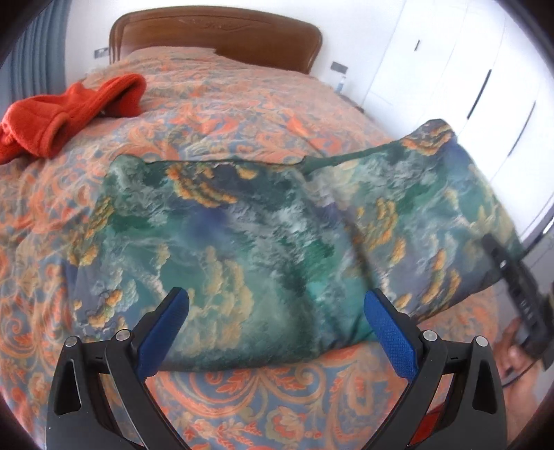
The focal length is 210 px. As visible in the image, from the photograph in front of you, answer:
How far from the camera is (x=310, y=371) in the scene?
184 millimetres

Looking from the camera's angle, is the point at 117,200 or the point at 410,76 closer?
the point at 117,200

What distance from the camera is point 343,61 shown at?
4.849 feet

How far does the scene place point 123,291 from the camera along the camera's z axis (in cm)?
15.2

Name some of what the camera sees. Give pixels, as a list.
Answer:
- orange fleece garment [66,111]

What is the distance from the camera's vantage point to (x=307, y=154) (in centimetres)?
47.3

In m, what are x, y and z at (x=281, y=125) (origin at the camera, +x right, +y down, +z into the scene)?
(0.018, -0.280, 0.525)

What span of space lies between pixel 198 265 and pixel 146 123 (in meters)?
0.387

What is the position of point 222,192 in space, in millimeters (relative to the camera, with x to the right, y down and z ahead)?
(-64, -45, 252)

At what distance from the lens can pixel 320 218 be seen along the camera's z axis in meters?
0.268

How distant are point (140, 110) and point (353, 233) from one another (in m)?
0.631

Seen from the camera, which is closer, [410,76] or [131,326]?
[131,326]

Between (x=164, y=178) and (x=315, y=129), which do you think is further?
(x=315, y=129)

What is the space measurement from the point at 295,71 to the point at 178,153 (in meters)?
1.548

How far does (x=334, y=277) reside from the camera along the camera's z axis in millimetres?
223

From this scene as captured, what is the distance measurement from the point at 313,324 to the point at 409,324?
130 millimetres

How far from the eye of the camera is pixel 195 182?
0.249 m

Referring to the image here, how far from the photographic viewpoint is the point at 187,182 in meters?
0.245
